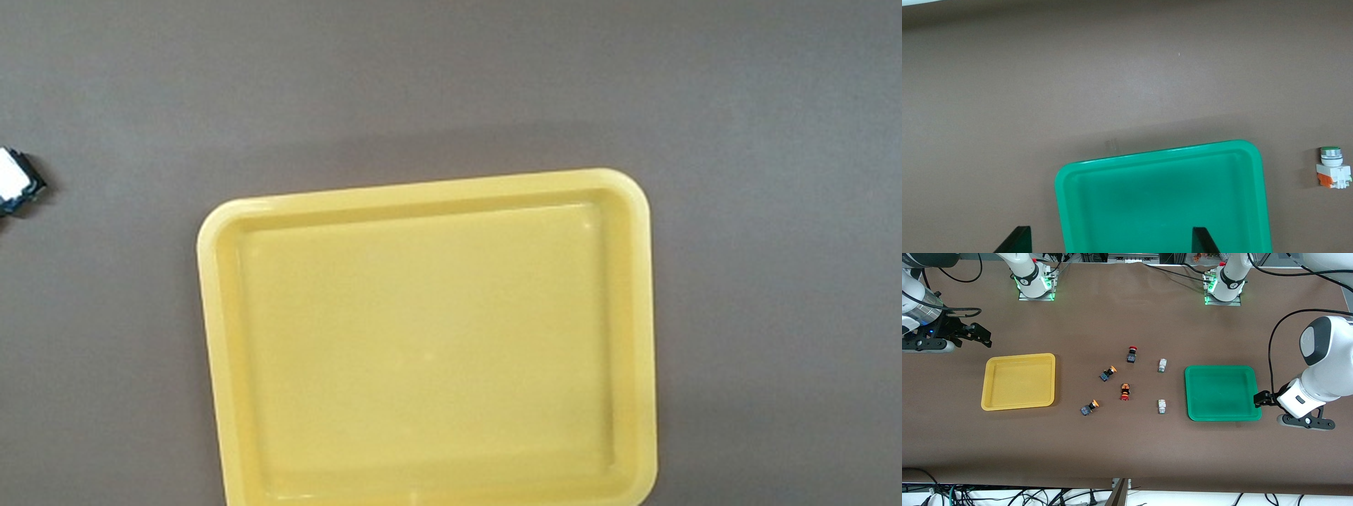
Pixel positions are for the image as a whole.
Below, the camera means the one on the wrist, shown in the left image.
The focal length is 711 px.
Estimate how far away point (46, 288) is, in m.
0.556
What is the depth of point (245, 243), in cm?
54.5
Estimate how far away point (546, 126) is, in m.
0.532
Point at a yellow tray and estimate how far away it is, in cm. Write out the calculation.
Position in the image: (430, 355)
Opposite edges: (211, 375), (654, 337)
Apparent size = sqrt((654 - 211)**2 + (375 - 337)**2) = 445 px
Real size ~ 33.5 cm
Distance from the camera = focal length * real size / apparent size = 711 * 33.5 / 445 = 53.5 cm
